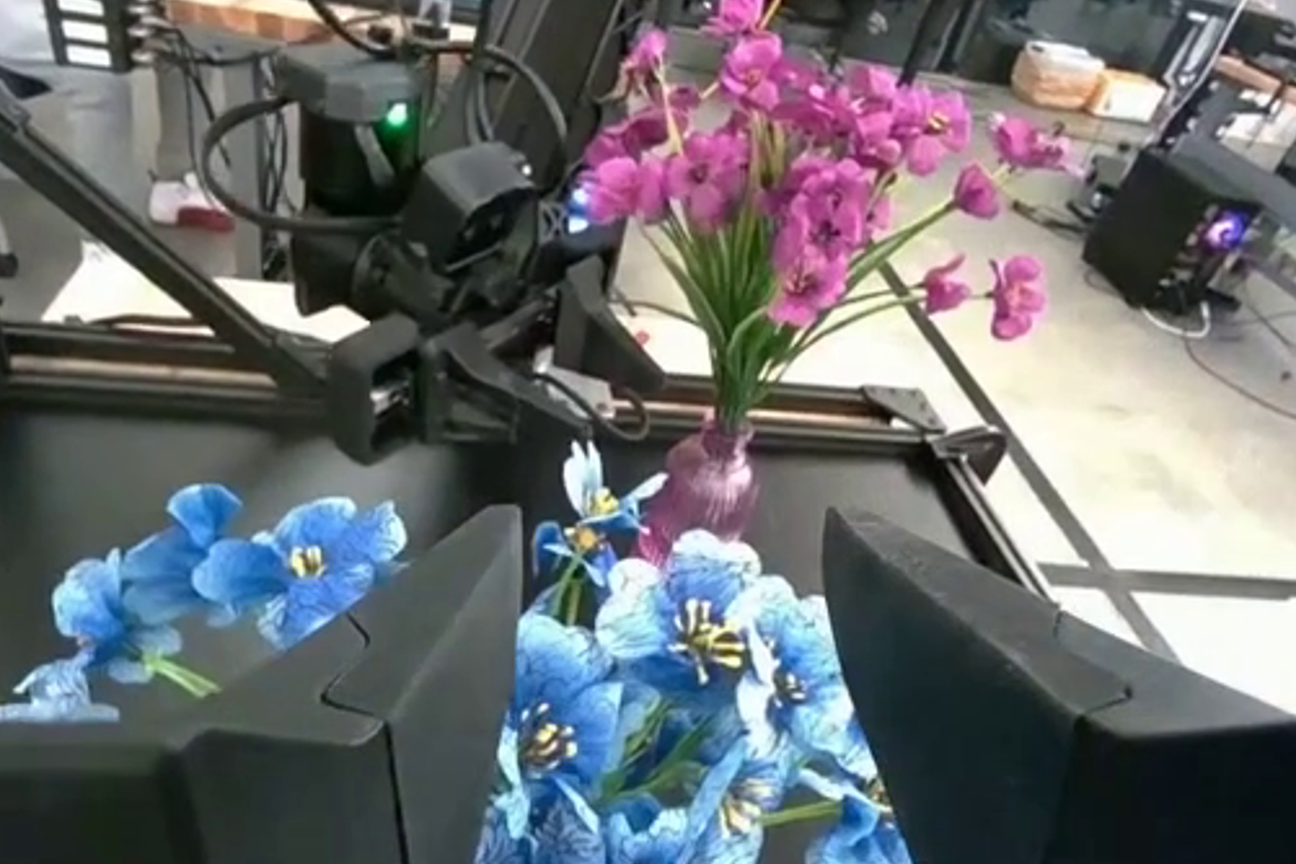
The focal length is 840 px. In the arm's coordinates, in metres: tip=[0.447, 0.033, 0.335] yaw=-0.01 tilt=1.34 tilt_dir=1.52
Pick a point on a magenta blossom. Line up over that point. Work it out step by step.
Magenta blossom: pixel (1017, 293)
Going straight down, the gripper lands at: (635, 739)
Gap right in the image ≈ 0.181 m
Gap up in the image ≈ 0.254 m
Image right, in the arm's axes = (cos(yaw), sin(yaw)) = (cos(-0.01), sin(-0.01)) = (1.000, -0.010)
Image up, in the arm's axes = (-sin(yaw), cos(yaw)) = (0.010, 1.000)
Move = gap right · image right + gap up · image up = 0.181 · (1.000, -0.010) + 0.254 · (0.010, 1.000) = (0.184, 0.252) m
Goal = tip + move = (0.447, 0.033) + (0.184, 0.252) = (0.631, 0.285) m
Distance to move = √(0.184² + 0.252²) = 0.312 m
Lined up to begin with (within 0.02 m)? 0.312 ≥ 0.02, so no
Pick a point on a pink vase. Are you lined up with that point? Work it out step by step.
Pink vase: pixel (707, 495)
Going straight down, the gripper lands at: (635, 739)
Gap right in the image ≈ 0.089 m
Gap up in the image ≈ 0.311 m
Image right, in the arm's axes = (cos(yaw), sin(yaw)) = (cos(-0.01), sin(-0.01)) = (1.000, -0.010)
Image up, in the arm's axes = (-sin(yaw), cos(yaw)) = (0.010, 1.000)
Move = gap right · image right + gap up · image up = 0.089 · (1.000, -0.010) + 0.311 · (0.010, 1.000) = (0.092, 0.310) m
Goal = tip + move = (0.447, 0.033) + (0.092, 0.310) = (0.539, 0.343) m
Distance to move = √(0.092² + 0.310²) = 0.323 m
Lined up (within 0.02 m)? 0.323 ≥ 0.02, so no
